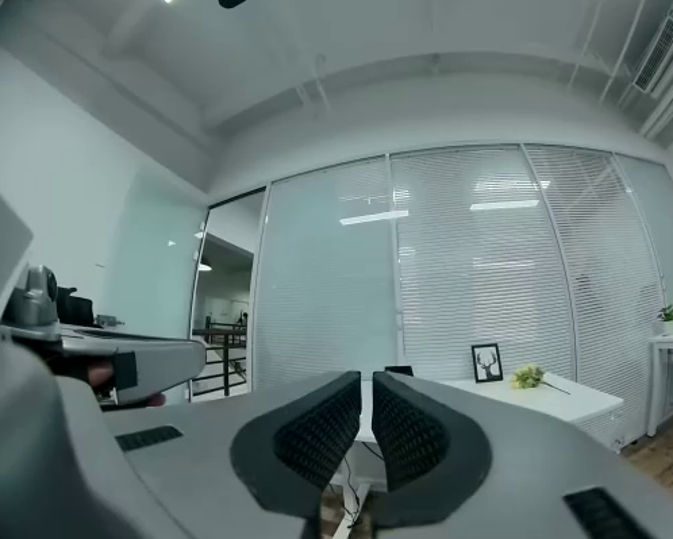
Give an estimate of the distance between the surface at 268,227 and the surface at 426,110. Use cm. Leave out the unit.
185.7

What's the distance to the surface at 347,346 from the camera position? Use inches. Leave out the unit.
50.0

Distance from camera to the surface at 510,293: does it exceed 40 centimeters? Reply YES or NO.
YES.

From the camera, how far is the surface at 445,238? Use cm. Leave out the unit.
120.2

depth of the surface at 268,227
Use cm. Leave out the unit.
183.1

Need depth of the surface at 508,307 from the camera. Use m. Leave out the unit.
0.943

